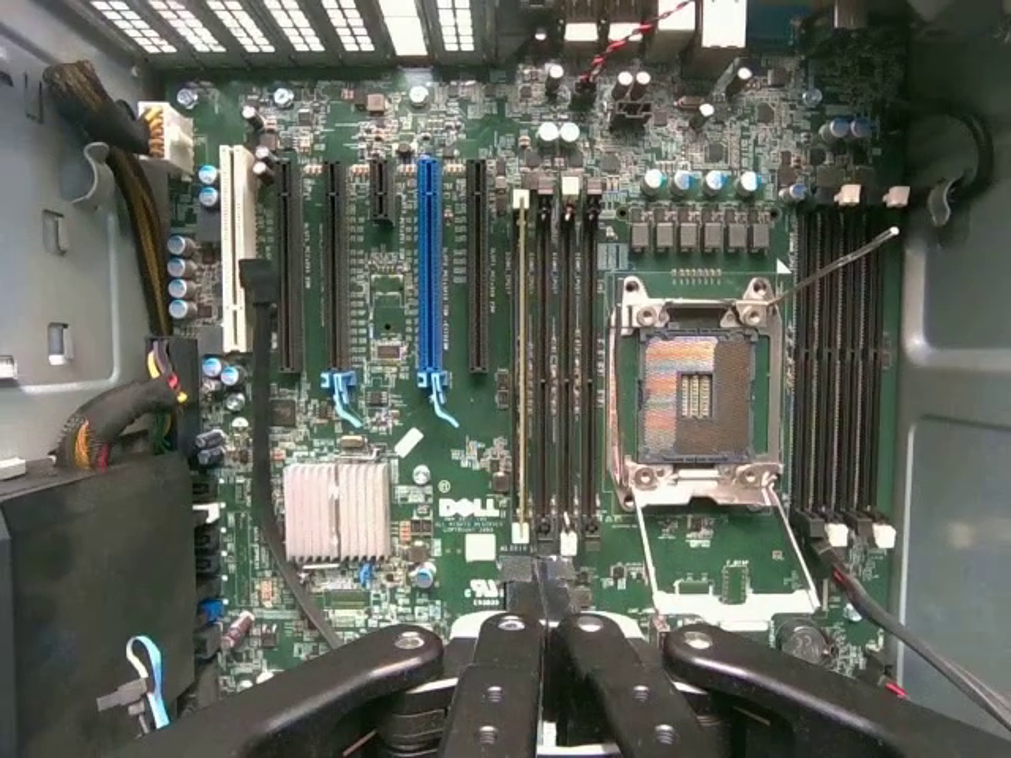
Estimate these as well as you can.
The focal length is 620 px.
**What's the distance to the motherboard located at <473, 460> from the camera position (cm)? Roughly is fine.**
Roughly 28 cm.

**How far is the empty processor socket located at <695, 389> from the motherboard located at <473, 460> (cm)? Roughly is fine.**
Around 10 cm.

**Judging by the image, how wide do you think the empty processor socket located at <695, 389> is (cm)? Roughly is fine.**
Something like 5 cm.

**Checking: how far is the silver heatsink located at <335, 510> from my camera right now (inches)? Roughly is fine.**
The depth is 11 in.

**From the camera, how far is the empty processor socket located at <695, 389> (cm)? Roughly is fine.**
That's 27 cm.

